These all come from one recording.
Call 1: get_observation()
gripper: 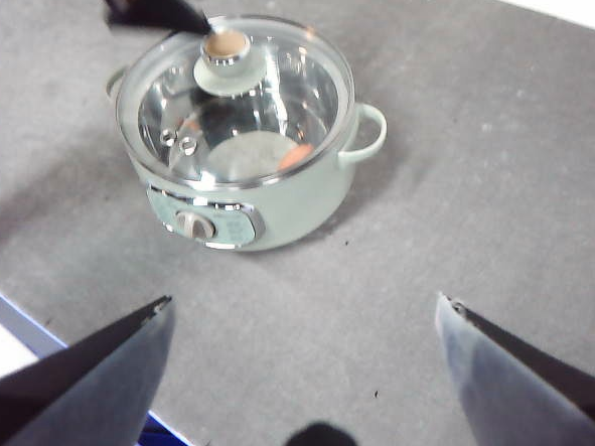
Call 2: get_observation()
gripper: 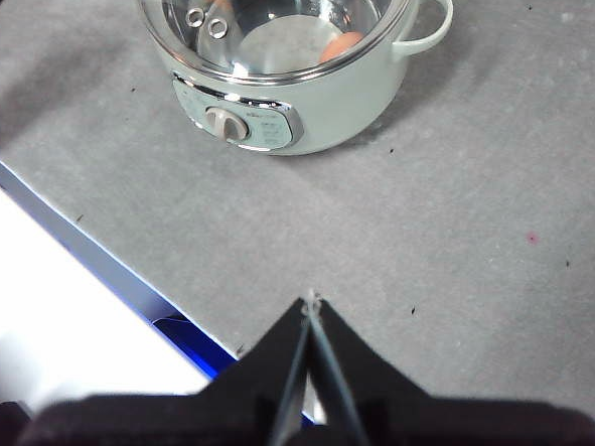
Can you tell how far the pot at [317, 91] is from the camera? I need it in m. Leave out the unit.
0.364
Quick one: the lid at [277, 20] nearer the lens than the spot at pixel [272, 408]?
no
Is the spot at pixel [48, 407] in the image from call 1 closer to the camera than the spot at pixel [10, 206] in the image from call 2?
yes
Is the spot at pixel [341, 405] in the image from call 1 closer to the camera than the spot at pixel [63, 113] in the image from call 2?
yes
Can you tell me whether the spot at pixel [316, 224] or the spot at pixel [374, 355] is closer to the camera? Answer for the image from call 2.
spot at pixel [374, 355]
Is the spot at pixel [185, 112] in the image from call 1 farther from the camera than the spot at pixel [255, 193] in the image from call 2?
yes
